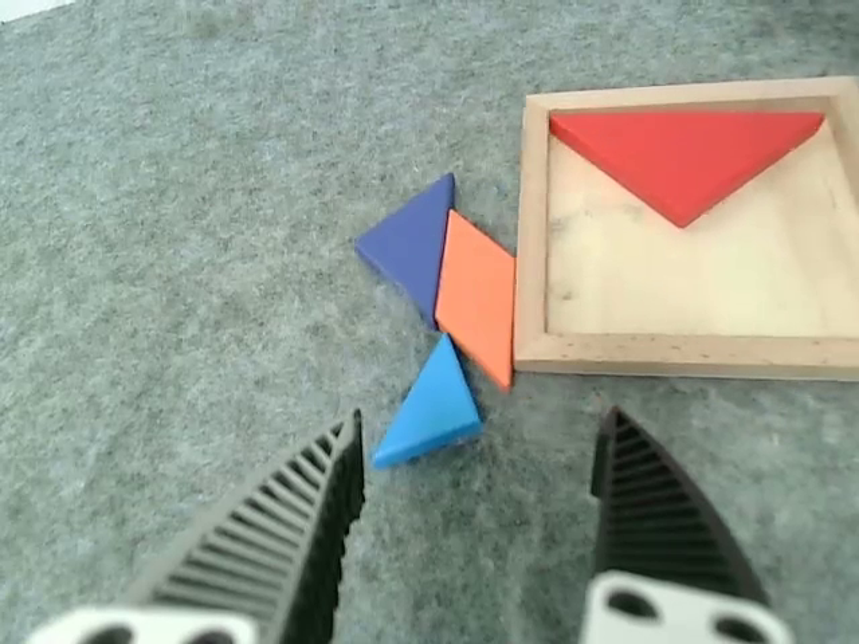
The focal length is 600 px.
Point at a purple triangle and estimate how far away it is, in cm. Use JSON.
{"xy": [411, 247], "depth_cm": 21.6}
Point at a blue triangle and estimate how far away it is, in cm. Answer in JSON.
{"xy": [431, 413], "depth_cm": 17.9}
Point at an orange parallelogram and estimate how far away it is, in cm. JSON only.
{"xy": [479, 295], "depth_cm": 20.3}
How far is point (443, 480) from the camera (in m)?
0.179
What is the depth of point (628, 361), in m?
0.183
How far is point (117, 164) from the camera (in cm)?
27.5
